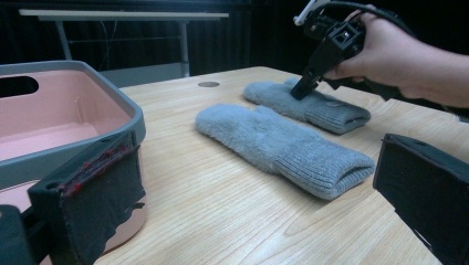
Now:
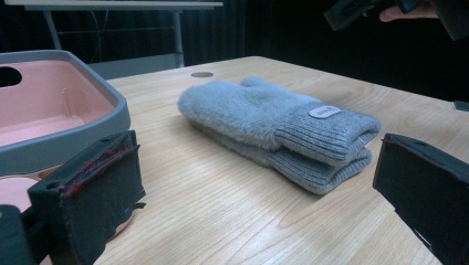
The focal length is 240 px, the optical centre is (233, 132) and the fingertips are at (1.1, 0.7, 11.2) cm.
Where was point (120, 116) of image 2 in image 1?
[136, 126]
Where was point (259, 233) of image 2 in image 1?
[266, 240]
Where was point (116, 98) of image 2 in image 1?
[133, 109]
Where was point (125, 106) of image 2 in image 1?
[141, 117]
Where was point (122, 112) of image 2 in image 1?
[138, 122]
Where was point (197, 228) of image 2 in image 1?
[206, 234]
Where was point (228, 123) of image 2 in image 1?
[236, 141]
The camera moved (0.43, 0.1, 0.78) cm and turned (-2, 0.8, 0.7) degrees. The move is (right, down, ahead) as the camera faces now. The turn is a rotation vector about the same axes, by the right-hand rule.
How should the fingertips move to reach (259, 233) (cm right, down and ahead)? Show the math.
Match in image 1: (266, 240)
Lens distortion: small
Corrected for the turn = (266, 240) rotated by (2, -0.8, -0.7) degrees = (263, 230)
Disparity in x = 263 - 259 = 4 px, too small to triangulate
Estimated depth: about 17.1 cm
Right of the camera = (x - centre x) * depth / focal length = (259 - 233) * 17.1 / 240 = 1.9 cm
Down from the camera = (y - centre y) * depth / focal length = (233 - 132) * 17.1 / 240 = 7.2 cm
From the fingertips = (right, down, depth) - fingertips = (1.9, 7.2, 17.1) - (1.1, 0.7, 11.2) = (0.8, 6.5, 5.9) cm
If I closed now, would that point be between the fingertips? no
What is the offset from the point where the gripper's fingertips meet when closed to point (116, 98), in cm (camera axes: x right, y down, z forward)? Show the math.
Match in image 1: (133, 109)
Lens distortion: small
Corrected for the turn = (133, 109) rotated by (2, -0.8, -0.7) degrees = (128, 102)
Disparity in x = 128 - 116 = 12 px
Pixels from centre = 128 - 233 = -105 px
Depth = (focal length * move right - pixels from centre * move ahead) / disparity = (240 * 0.43 - (-105) * 0.78) / 12 = (103.2 - (-81.9)) / 12 = 185.1 / 12 = 15.4 cm
Right of the camera = (x - centre x) * depth / focal length = (116 - 233) * 15.4 / 240 = -7.5 cm
Down from the camera = (y - centre y) * depth / focal length = (98 - 132) * 15.4 / 240 = -2.2 cm
From the fingertips = (right, down, depth) - fingertips = (-7.5, -2.2, 15.4) - (1.1, 0.7, 11.2) = (-8.6, -2.9, 4.2) cm
If I closed now, would that point be between the fingertips? no
